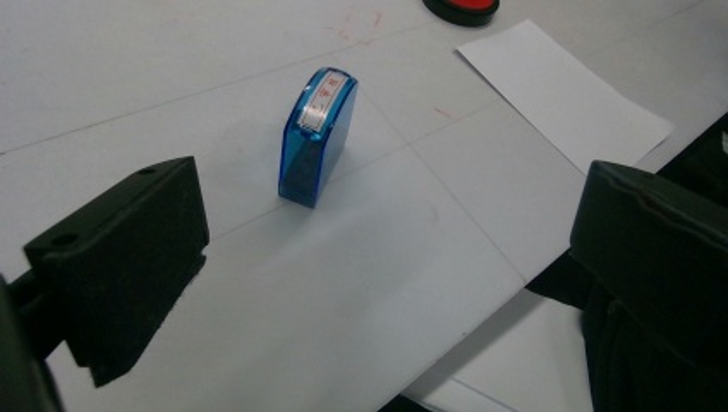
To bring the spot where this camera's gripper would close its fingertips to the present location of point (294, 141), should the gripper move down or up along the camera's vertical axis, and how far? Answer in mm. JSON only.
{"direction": "up", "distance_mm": 23}

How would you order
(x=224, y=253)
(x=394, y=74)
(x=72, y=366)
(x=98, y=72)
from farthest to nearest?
(x=394, y=74) → (x=98, y=72) → (x=224, y=253) → (x=72, y=366)

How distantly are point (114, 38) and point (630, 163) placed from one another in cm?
35.9

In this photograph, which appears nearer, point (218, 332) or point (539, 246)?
point (218, 332)

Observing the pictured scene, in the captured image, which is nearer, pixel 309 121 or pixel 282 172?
pixel 309 121

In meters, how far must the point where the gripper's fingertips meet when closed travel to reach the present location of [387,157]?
0.123

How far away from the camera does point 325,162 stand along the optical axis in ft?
0.577

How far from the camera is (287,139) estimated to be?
16.1cm

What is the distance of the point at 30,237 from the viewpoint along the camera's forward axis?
16.2 cm

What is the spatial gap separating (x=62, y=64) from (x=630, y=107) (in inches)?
15.87

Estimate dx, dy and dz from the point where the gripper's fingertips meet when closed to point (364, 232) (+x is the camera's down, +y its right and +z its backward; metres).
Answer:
(0.019, -0.004, -0.091)

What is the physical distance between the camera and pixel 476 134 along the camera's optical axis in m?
0.253

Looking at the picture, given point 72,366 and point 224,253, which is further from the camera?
point 224,253

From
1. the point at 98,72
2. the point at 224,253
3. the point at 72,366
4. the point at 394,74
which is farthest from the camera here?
the point at 394,74

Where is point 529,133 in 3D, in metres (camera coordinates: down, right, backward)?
(-0.052, 0.118, -0.265)

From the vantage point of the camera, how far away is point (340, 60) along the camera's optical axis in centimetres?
26.1

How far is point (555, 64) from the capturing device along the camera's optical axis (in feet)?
1.025

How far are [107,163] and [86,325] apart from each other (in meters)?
0.161

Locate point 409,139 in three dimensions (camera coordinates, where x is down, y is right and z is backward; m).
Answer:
(-0.042, 0.029, -0.238)

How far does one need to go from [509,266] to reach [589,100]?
18.0cm

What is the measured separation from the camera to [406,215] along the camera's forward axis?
21.0cm

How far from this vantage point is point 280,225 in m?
0.191

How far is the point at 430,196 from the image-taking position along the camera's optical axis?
0.721 feet

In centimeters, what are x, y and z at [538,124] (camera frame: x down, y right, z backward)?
(-6.0, 12.7, -27.0)

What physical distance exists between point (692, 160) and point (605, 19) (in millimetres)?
164

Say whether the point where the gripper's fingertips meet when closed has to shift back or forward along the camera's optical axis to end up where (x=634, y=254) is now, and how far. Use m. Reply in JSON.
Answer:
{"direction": "back", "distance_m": 0.036}

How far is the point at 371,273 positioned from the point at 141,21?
8.65 inches
